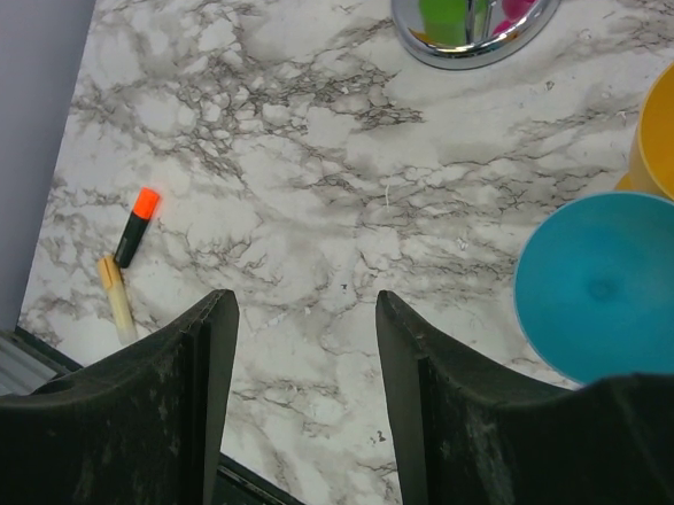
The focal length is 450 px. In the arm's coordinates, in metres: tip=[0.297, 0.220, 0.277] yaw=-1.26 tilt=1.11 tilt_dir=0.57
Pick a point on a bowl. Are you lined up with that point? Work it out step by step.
Bowl: pixel (599, 274)
Going straight down, the gripper lands at: (463, 312)
Gap right in the image: about 0.100 m
Gap up in the image: about 0.024 m
Image right, in the arm's axes = (cos(yaw), sin(yaw)) = (cos(-1.26), sin(-1.26)) = (0.306, -0.952)
Image up, in the arm's axes = (-sin(yaw), cos(yaw)) = (0.952, 0.306)
Move = gap right * image right + gap up * image up = 0.100 * (0.306, -0.952) + 0.024 * (0.952, 0.306) = (0.053, -0.088) m
Goal = tip + move = (0.297, 0.220) + (0.053, -0.088) = (0.350, 0.132) m
Length of the move = sqrt(0.053^2 + (-0.088)^2) = 0.103 m
Lined up (within 0.02 m)? 0.103 >= 0.02, so no
